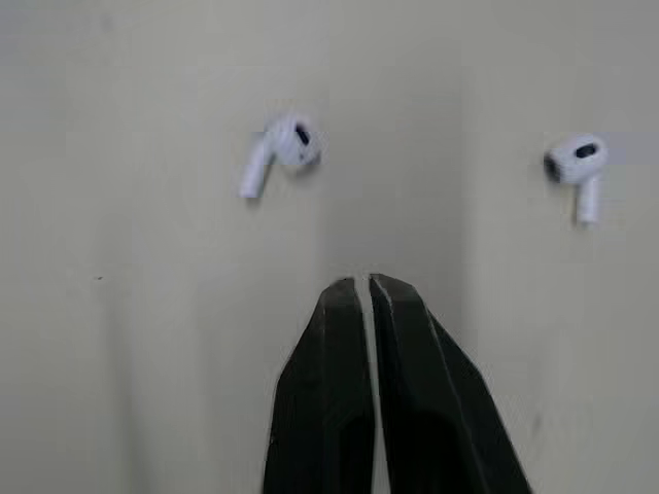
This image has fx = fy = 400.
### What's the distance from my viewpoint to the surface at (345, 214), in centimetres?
Maybe 12.7 cm.

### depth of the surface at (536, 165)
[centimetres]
Somewhere near 12.8 cm.

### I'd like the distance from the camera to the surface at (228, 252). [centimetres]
Depth: 12.6 cm.

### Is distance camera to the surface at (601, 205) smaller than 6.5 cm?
no

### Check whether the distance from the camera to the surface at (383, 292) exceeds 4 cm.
yes

